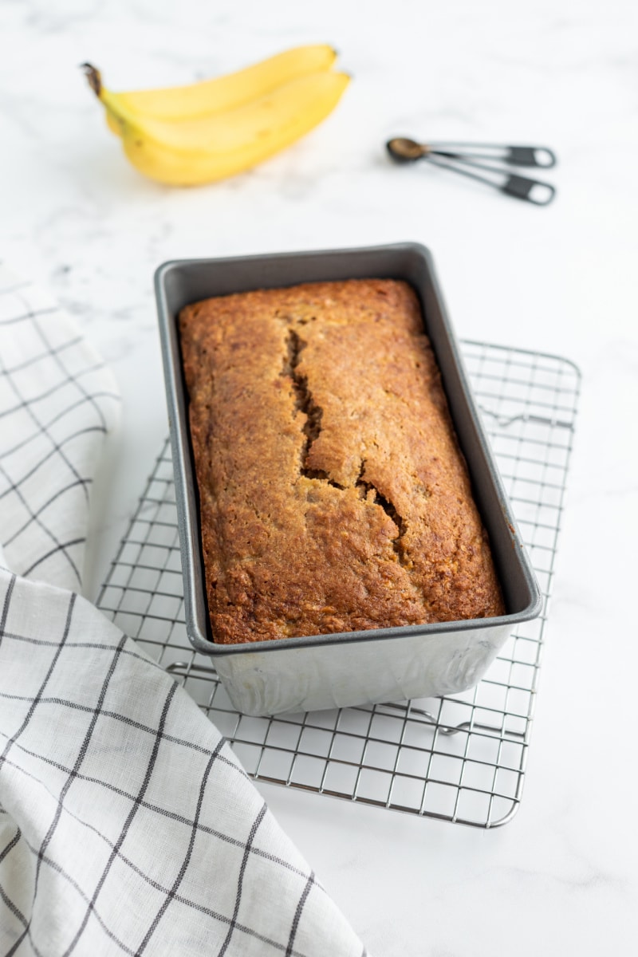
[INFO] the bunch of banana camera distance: 954 mm
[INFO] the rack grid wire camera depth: 666 mm
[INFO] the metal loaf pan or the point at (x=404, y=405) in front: the metal loaf pan
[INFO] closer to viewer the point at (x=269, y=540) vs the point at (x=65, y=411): the point at (x=269, y=540)
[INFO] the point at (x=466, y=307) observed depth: 879 mm
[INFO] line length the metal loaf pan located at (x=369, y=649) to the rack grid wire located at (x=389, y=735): 81 mm
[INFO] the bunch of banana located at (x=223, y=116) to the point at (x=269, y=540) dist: 415 mm
